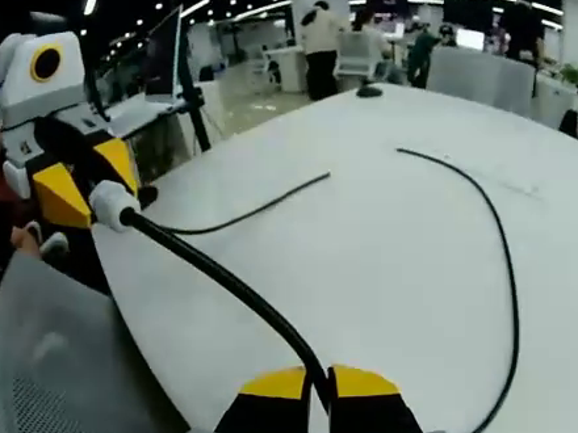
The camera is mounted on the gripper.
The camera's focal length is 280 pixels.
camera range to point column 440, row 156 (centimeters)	50
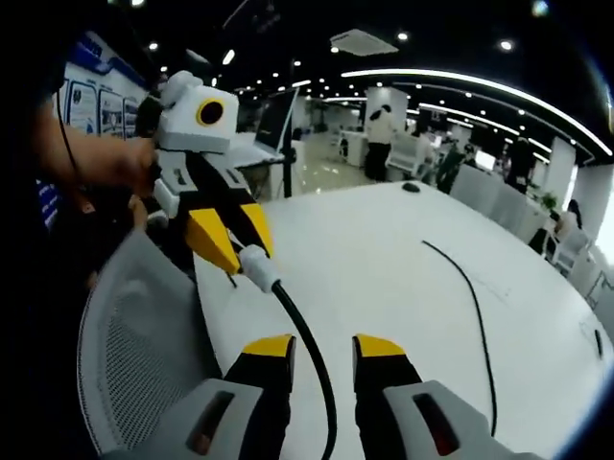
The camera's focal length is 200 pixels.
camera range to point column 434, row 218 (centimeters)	67
